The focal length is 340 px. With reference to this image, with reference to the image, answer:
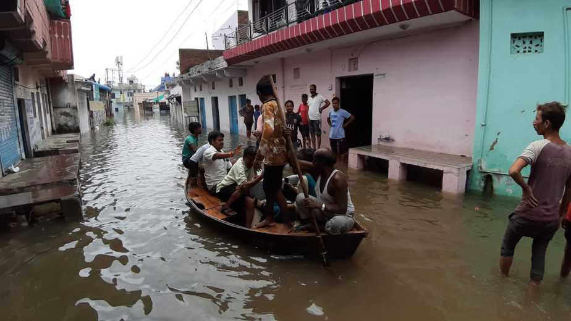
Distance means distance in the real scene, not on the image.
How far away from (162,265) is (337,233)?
2.25 metres

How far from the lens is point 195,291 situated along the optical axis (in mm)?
3689

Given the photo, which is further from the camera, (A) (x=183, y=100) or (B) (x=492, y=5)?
(A) (x=183, y=100)

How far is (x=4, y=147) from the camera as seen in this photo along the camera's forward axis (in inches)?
315

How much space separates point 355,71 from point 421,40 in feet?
7.42

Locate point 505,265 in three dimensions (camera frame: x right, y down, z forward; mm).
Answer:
(2245, 1070, 3525)

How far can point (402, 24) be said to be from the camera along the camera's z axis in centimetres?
767

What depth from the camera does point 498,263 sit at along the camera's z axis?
3955 millimetres

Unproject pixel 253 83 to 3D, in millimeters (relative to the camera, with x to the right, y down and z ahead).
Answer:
(-1493, -3610, 16188)

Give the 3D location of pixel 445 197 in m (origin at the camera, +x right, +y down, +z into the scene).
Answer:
(2.98, 0.69, 6.44)

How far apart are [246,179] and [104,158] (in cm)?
934

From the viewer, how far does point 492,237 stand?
184 inches

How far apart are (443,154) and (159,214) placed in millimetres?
6225

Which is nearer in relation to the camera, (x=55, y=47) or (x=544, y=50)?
(x=544, y=50)

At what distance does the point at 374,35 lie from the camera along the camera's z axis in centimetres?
896

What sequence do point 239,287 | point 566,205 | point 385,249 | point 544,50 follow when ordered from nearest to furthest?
point 566,205 → point 239,287 → point 385,249 → point 544,50

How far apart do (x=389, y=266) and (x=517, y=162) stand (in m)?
1.82

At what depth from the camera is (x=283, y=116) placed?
13.3 feet

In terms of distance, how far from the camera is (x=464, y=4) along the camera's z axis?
6555 mm

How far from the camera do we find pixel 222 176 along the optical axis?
5.89 metres

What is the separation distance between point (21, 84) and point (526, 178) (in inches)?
542

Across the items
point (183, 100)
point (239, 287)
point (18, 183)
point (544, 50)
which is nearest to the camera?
point (239, 287)

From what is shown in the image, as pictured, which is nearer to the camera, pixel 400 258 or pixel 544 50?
pixel 400 258
